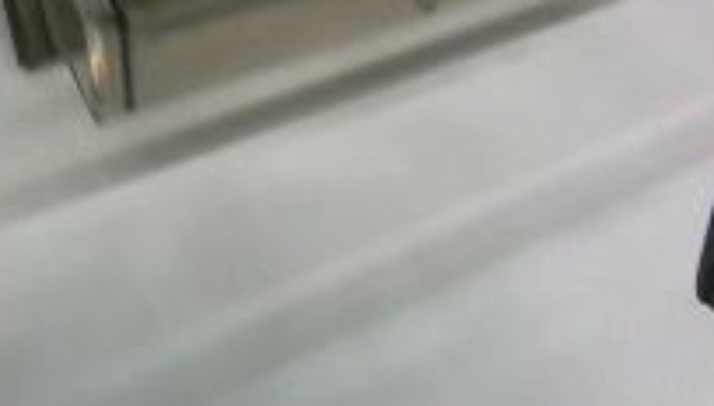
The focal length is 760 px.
Q: The surface at (29, 372) and the surface at (302, 22): distance?
A: 11.1cm
Q: Which one is closer to the lens, the surface at (624, 96) or the surface at (29, 372), in this image?
A: the surface at (29, 372)
Q: In terms of distance to the camera, which is greater: the surface at (435, 358) or the surface at (302, 22)?
A: the surface at (435, 358)
